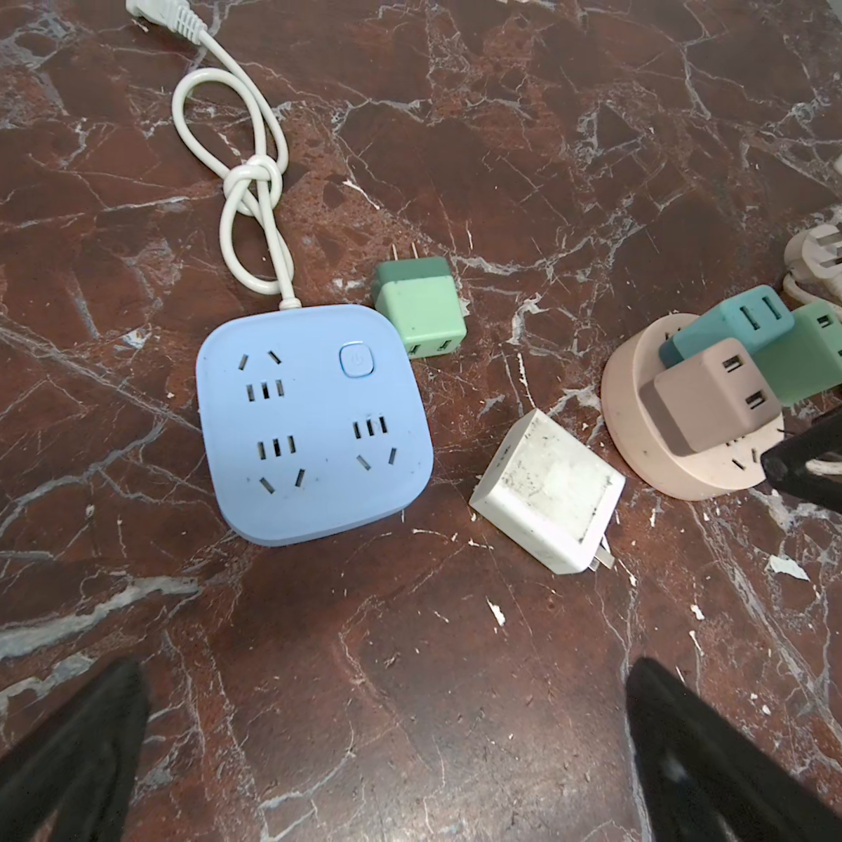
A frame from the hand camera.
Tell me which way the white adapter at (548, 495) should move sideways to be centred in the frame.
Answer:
left
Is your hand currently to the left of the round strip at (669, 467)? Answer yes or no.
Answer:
yes
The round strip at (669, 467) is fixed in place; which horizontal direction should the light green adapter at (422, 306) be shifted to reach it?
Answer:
right
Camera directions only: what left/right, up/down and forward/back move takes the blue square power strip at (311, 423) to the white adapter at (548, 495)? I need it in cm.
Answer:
10.9 right, 3.2 down, 1.5 forward
